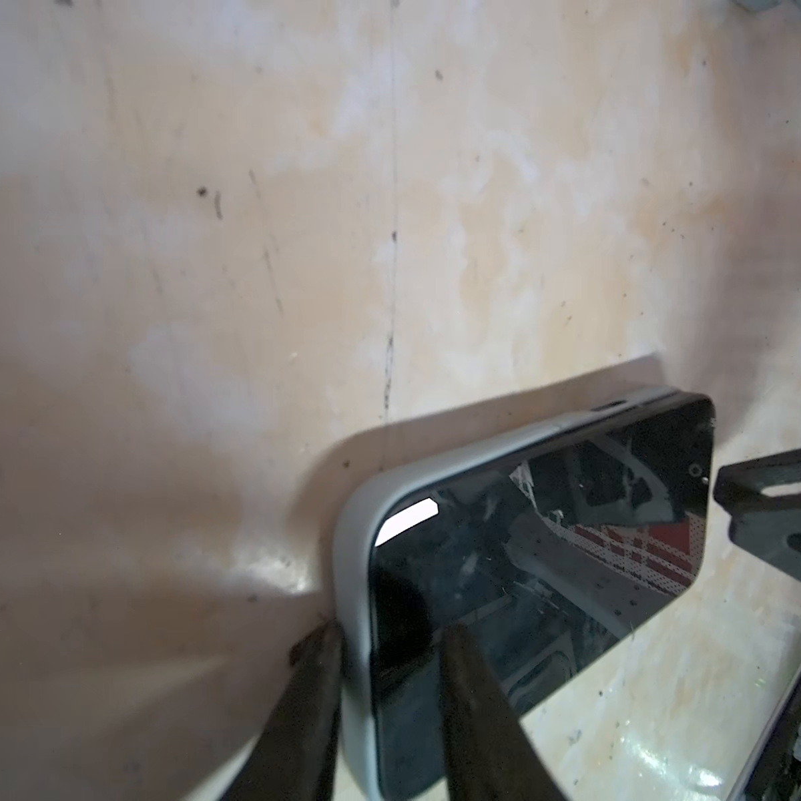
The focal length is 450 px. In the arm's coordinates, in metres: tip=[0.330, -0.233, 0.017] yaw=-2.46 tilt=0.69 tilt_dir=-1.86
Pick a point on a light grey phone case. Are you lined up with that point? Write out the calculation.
Light grey phone case: at (355, 555)
Spot straight below the gripper: (386, 657)
Gap right in the picture ~ -0.007 m
Gap up in the picture ~ 0.023 m
Picture right, in the arm's axes = (cos(yaw), sin(yaw)) = (cos(-2.46), sin(-2.46)) = (-0.777, -0.630)
Picture up, in the arm's axes = (-sin(yaw), cos(yaw)) = (0.630, -0.777)
Move = gap right * picture right + gap up * picture up = -0.007 * (-0.777, -0.630) + 0.023 * (0.630, -0.777) = (0.020, -0.013) m
Goal = tip + move = (0.330, -0.233) + (0.020, -0.013) = (0.350, -0.246) m
Length of the move = sqrt(0.020**2 + (-0.013)**2) = 0.024 m
Lined up (within 0.02 m)? 0.024 >= 0.02, so no
